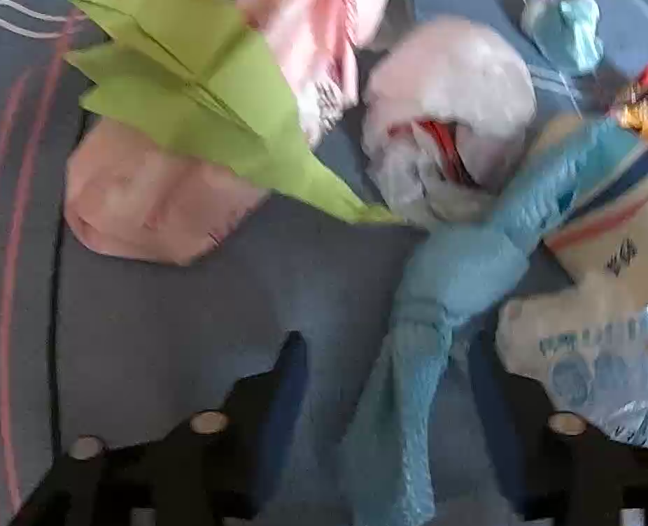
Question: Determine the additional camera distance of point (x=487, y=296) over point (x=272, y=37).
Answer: 0.031 m.

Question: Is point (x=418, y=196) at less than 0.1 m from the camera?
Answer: No.

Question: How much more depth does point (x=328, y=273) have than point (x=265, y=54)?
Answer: 0.053 m.

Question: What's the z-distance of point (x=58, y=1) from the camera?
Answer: 0.165 m.

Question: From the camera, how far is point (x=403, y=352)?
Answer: 0.125 m.

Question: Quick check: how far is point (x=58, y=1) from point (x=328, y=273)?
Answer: 0.203 m.

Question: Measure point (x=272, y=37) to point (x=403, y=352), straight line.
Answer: 0.098 m.

